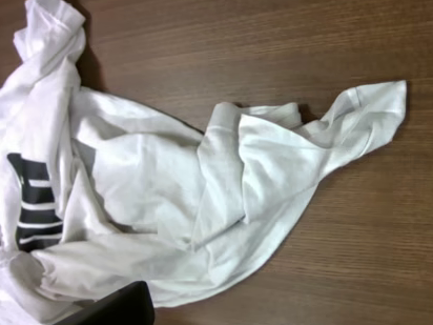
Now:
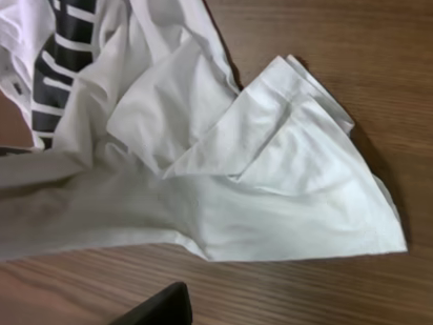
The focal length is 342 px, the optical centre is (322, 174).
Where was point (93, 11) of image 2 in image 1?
[47, 178]
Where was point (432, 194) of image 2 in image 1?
[337, 312]
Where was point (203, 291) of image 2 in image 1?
out of view
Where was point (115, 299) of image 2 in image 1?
out of view
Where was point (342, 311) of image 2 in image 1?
out of view
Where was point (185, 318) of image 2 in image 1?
on the gripper
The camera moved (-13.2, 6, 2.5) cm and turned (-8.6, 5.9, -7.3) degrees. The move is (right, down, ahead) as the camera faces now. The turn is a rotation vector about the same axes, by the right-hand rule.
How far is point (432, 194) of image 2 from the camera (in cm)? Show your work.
Match in image 1: (337, 312)
Lens distortion: small
Without the rotation = (337, 312) rotated by (8.6, -5.9, 7.3) degrees = (288, 254)
Parallax in x = 288 - 432 = -144 px
Pixels from centre = 288 - 322 = -34 px
Depth = (focal length * move right - pixels from centre * move ahead) / parallax = (342 * (-13.2) - (-34) * 2.5) / (-144) = (-4514.4 - (-85)) / (-144) = -4429.4 / (-144) = 30.8 cm
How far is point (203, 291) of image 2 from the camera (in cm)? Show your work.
Match in image 1: out of view, so can't triangulate
Depth by eye: about 38.3 cm
